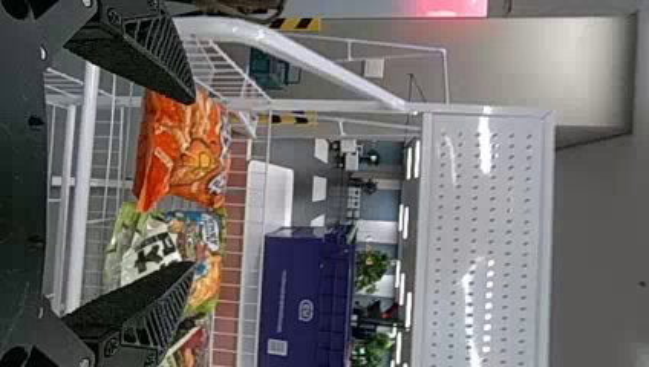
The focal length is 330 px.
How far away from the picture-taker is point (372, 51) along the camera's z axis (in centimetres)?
218.6

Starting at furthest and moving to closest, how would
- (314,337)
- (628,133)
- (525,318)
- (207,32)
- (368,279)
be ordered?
1. (368,279)
2. (628,133)
3. (314,337)
4. (525,318)
5. (207,32)

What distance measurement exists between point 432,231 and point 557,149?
2.783m

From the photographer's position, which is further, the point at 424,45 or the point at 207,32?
the point at 424,45

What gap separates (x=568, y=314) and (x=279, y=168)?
2.446 meters

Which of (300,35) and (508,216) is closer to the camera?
(508,216)

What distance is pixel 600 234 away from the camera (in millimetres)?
2133

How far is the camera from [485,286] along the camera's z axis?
1.599ft

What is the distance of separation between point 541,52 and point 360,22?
3.791ft

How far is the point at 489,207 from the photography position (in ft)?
1.627

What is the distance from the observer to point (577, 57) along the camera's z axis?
2002 millimetres

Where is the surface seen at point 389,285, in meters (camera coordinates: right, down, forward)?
(1.815, 2.888, 9.266)

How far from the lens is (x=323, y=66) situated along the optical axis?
14.46 inches

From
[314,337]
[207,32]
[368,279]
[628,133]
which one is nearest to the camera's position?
[207,32]

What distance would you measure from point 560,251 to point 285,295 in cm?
240.4

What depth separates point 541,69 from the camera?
203.2 centimetres

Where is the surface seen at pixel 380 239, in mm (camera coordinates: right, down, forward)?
(1637, 1683, 9758)

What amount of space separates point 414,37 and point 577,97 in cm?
105.7

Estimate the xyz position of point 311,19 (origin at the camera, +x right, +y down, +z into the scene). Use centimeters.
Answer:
(-8.9, -110.4, 223.1)

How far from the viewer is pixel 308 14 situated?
2.298 metres

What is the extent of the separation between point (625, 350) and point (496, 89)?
1690 mm

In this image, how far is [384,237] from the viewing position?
31.938ft
